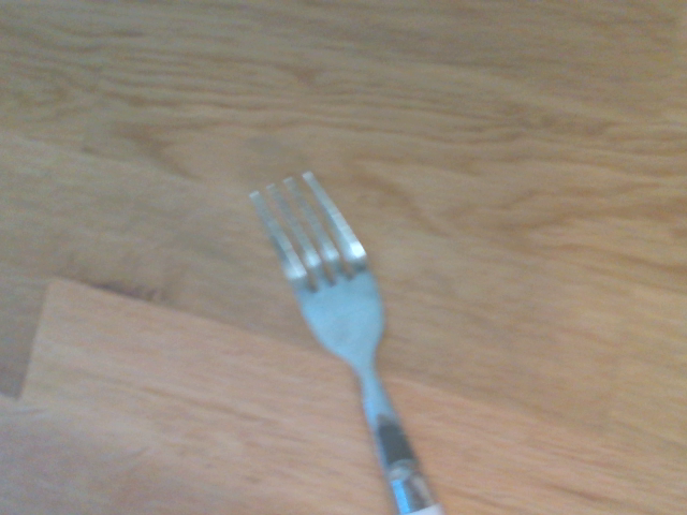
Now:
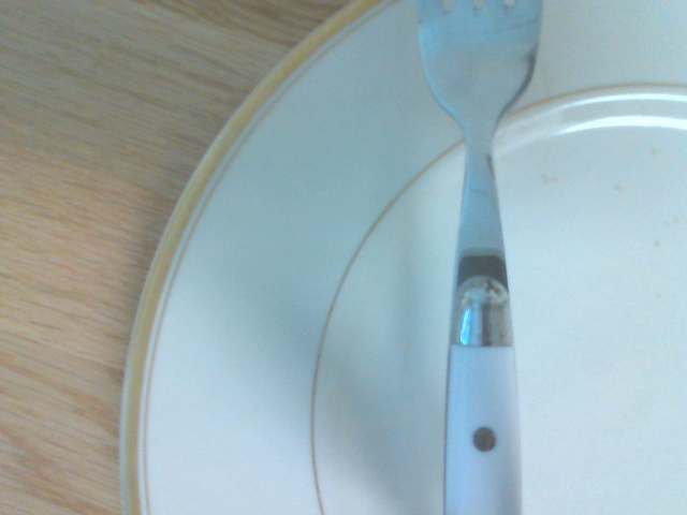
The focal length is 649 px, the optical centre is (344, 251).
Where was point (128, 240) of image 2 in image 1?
out of view
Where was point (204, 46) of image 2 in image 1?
out of view
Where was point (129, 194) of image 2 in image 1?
out of view
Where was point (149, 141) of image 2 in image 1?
out of view
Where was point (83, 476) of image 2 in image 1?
out of view
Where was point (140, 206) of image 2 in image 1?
out of view
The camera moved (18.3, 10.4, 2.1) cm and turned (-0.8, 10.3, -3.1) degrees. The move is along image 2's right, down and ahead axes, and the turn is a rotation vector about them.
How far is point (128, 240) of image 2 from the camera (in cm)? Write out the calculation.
In image 1: out of view, so can't triangulate
Depth by eye: about 18.7 cm
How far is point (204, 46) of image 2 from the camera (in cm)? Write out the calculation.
In image 1: out of view, so can't triangulate
Depth by eye: about 19.1 cm
